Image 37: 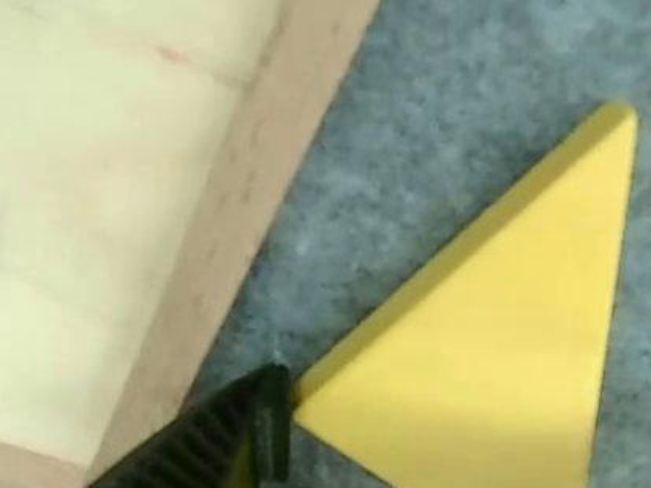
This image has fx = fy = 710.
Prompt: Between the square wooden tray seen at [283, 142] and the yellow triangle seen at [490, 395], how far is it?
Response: about 0.049 m

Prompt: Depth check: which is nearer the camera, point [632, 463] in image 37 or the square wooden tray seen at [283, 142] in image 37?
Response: the square wooden tray seen at [283, 142] in image 37

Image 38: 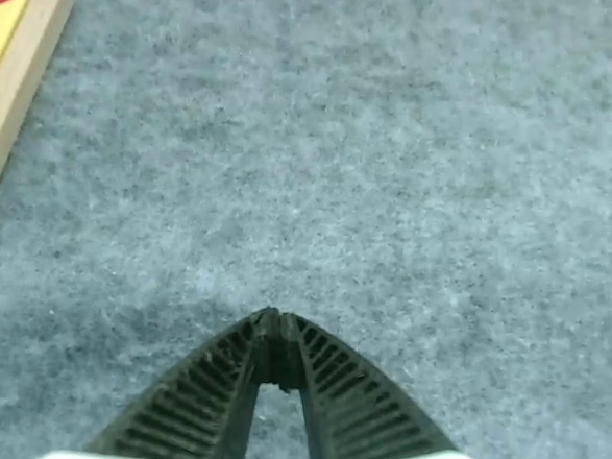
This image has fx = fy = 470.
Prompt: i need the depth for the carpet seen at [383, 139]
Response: about 0.170 m

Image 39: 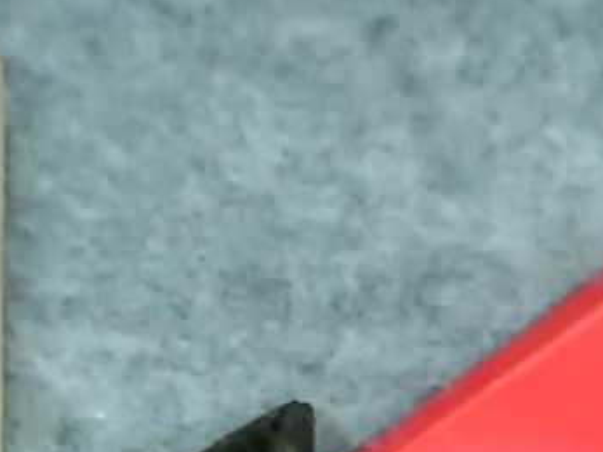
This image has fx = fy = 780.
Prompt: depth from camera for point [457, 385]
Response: about 0.116 m

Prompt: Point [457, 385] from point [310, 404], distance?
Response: about 0.023 m

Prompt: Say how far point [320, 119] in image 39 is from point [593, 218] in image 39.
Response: about 0.041 m

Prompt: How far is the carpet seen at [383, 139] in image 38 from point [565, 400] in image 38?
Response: about 0.104 m

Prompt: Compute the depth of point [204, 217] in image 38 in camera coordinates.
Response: about 0.156 m

